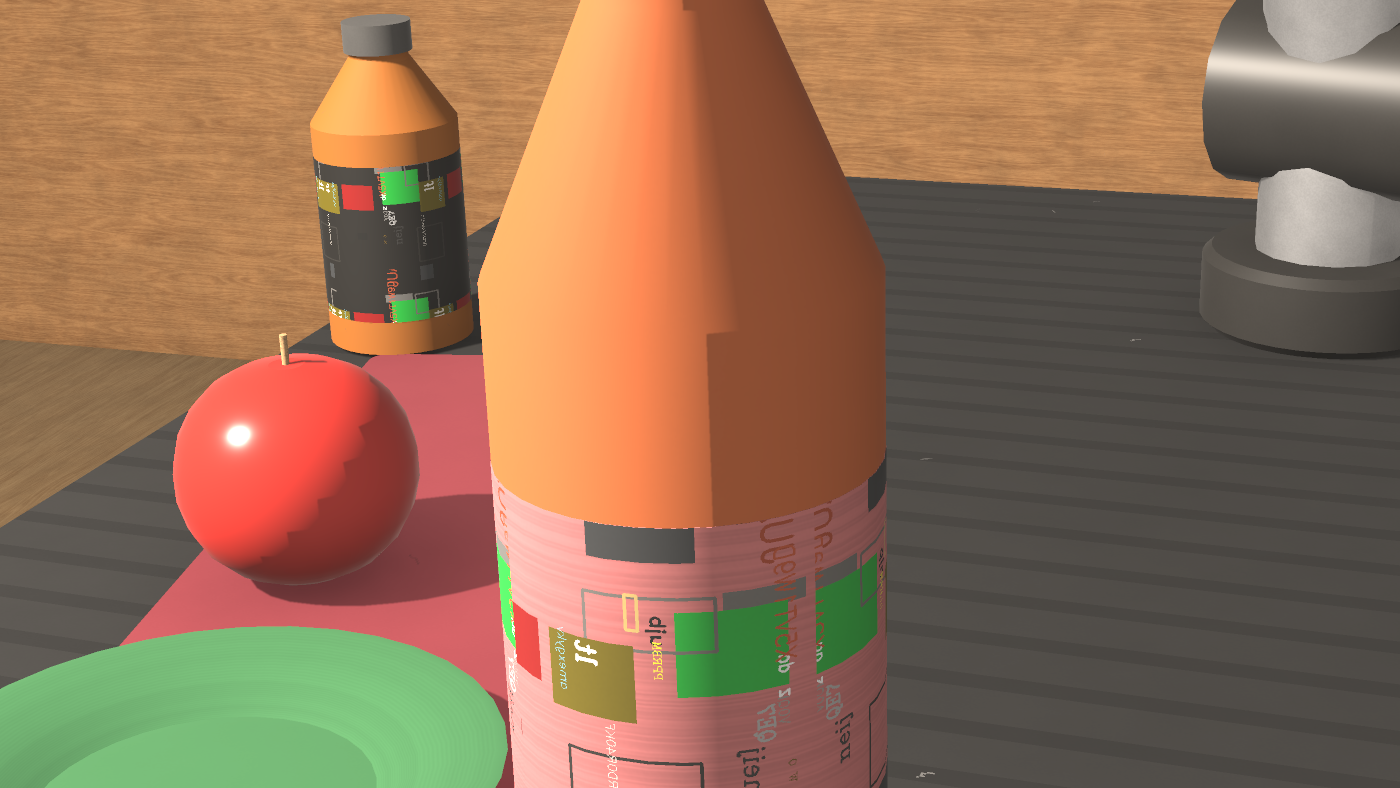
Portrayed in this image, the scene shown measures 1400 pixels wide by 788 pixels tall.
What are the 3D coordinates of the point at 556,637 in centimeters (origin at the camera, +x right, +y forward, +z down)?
(-2.6, 38.2, 4.5)

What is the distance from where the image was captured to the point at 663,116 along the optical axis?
0.353 meters

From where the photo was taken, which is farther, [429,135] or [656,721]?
[429,135]

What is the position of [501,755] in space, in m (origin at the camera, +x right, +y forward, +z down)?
(-0.054, 0.558, 0.097)

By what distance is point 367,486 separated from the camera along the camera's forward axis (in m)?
0.667

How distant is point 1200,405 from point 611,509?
20.31 inches

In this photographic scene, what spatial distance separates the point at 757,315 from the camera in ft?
1.160

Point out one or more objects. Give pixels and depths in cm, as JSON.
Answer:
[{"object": "bottle", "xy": [390, 198], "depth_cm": 89.4}]

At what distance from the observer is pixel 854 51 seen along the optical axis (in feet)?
10.589

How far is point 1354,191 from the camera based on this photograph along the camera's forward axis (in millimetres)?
872

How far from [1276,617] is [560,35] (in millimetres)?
2824

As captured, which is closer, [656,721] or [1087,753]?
[656,721]

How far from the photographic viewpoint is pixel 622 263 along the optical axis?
1.159ft

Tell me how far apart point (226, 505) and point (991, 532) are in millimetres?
261

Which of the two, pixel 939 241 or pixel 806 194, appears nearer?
pixel 806 194

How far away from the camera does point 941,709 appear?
1.995 ft

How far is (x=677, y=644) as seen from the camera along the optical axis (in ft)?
1.219

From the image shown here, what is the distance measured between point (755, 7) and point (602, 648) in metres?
0.118
